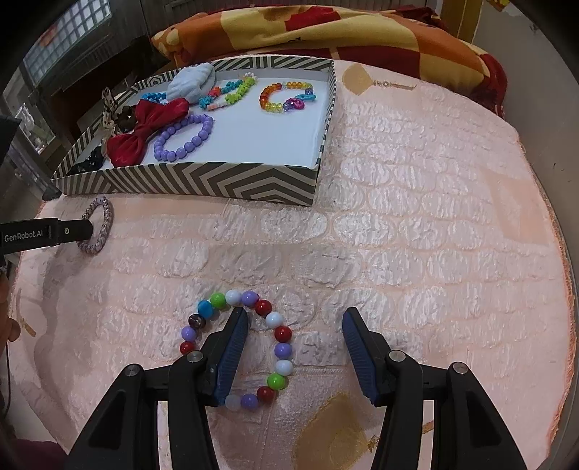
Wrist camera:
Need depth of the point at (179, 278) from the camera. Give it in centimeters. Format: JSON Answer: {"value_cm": 12.7}
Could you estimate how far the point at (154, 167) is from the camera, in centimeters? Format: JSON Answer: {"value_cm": 11.9}
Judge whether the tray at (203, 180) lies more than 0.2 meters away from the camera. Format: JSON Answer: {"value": false}
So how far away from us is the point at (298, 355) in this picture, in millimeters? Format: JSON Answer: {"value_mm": 110}
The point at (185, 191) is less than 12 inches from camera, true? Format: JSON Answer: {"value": true}
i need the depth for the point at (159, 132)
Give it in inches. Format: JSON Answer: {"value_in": 7.3}
